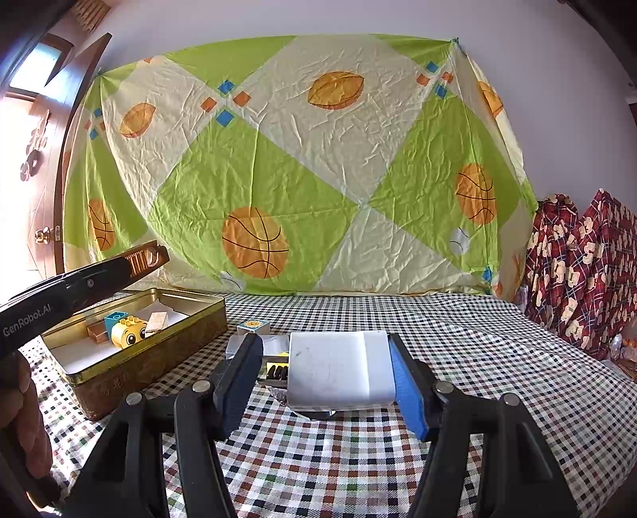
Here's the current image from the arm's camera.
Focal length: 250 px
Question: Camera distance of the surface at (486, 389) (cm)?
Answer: It's roughly 20.1 cm from the lens.

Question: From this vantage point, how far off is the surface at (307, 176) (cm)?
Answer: 50.0 cm or so.

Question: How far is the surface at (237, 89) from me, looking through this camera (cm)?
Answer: That's 45.3 cm.

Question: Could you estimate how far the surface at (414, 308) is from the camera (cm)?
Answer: Its depth is about 47.2 cm.

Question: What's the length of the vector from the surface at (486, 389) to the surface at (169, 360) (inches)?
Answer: I'd say 14.4 in.

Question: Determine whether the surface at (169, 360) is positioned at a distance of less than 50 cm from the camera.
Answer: Yes.

